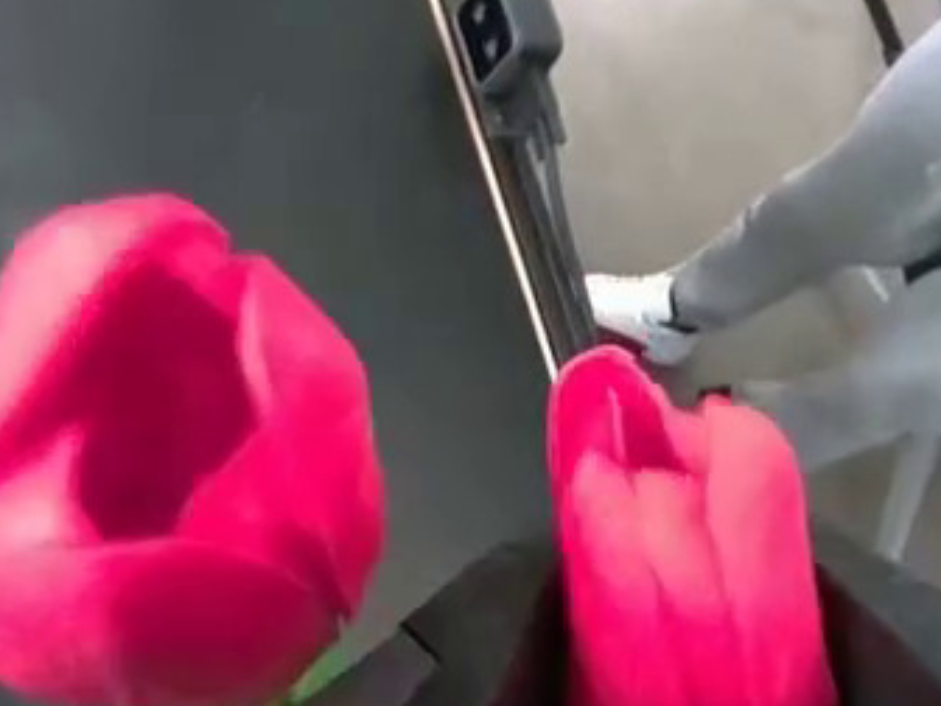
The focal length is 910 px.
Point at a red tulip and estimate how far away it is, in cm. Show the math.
Location: (152, 502)
Opposite edges: (43, 699), (270, 264)
Span in the image = sqrt((270 - 43)**2 + (699 - 264)**2) = 491 px
Real span ~ 3.5 cm
Depth = focal length * real span / span in the image = 910 * 3.5 / 491 = 6.5 cm
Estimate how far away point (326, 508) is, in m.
0.069
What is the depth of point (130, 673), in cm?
6.3
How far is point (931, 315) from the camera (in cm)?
114.2
